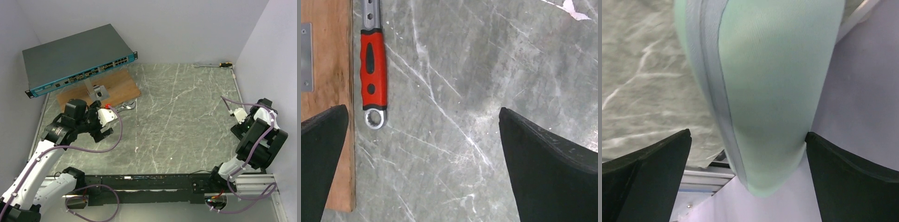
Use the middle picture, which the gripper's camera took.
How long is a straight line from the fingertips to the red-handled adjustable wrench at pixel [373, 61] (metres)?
0.220
